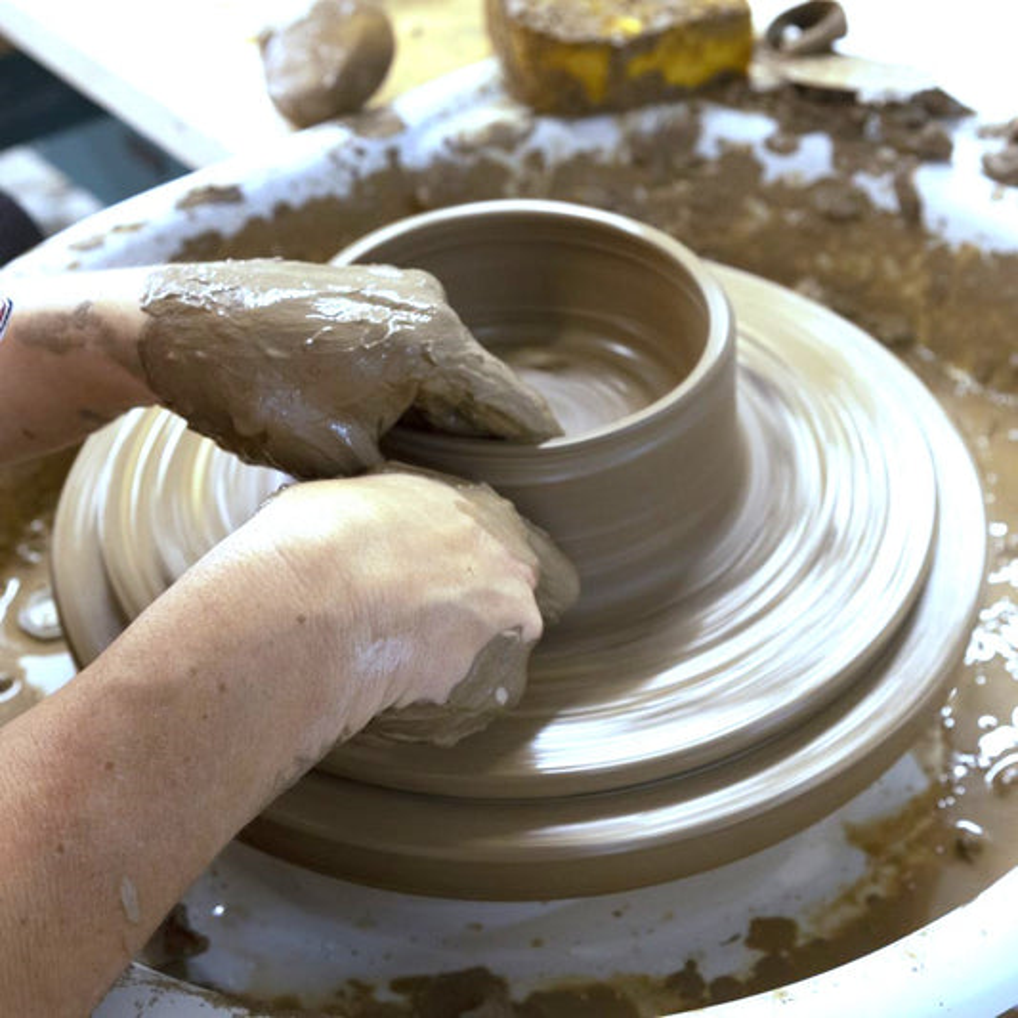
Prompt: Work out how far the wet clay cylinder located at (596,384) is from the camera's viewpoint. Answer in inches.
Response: 29.3

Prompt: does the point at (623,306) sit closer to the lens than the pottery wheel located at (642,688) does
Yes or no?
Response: no

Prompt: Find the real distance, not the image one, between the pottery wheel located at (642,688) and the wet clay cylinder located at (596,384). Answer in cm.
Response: 15.9

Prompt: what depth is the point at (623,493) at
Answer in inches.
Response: 25.2

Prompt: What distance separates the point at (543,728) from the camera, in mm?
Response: 614

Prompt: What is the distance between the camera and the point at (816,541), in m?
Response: 0.670

